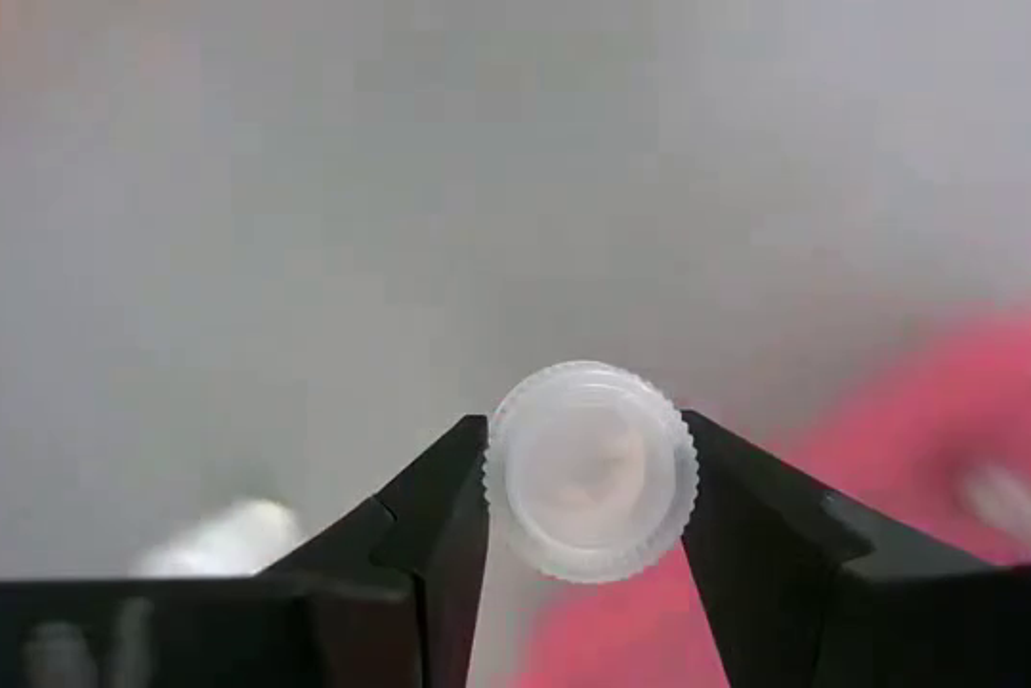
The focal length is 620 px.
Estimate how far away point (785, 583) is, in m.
0.068
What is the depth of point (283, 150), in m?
0.279
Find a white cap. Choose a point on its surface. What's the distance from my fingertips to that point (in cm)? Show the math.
Where the fingertips would meet: pixel (593, 445), depth ≈ 10.9 cm
White cap: pixel (589, 455), depth ≈ 8.4 cm
Ahead = object depth - fingertip depth = 8.4 - 10.9 = -2.5 cm
Right of the fingertips ≈ -0.3 cm
Down from the fingertips ≈ -0.3 cm
Distance = √(ahead² + right² + down²) = √((-2.5)² + (-0.3)² + (-0.3)²) = 2.5 cm
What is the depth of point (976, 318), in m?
0.237
